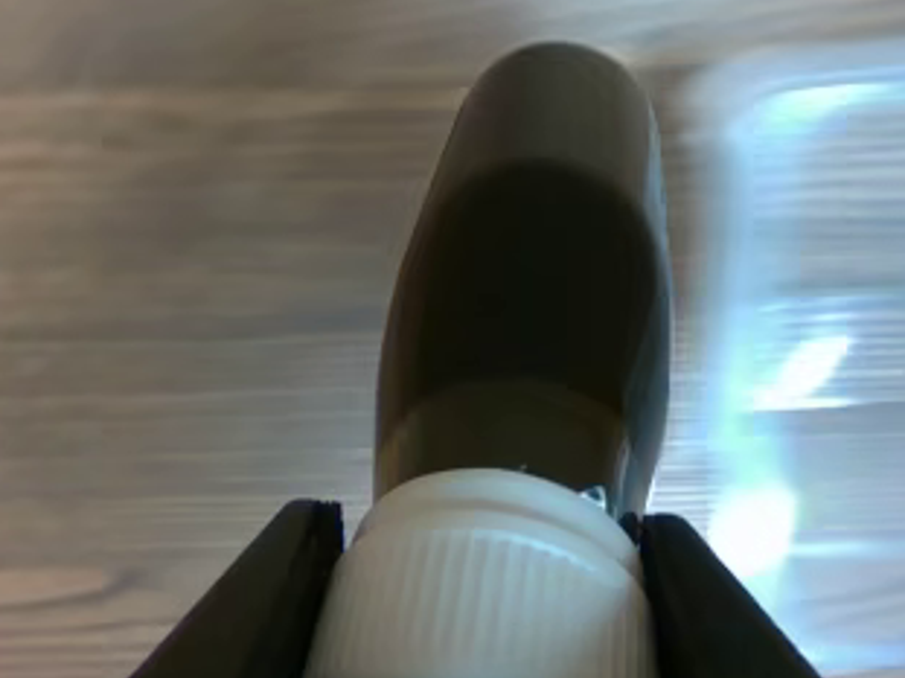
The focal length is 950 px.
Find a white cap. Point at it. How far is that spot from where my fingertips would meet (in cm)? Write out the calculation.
Where the fingertips would meet: at (468, 552), depth ~ 9.5 cm
White cap: at (484, 638), depth ~ 7.0 cm
Forward = object depth - fingertip depth = 7.0 - 9.5 = -2.5 cm
Right of the fingertips ~ 0.1 cm
Down from the fingertips ~ -0.2 cm
Distance = sqrt(forward**2 + right**2 + down**2) = sqrt((-2.5)**2 + 0.1**2 + (-0.2)**2) = 2.5 cm
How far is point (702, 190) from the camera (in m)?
0.27
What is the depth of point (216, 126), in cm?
26.9
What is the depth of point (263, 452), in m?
0.30
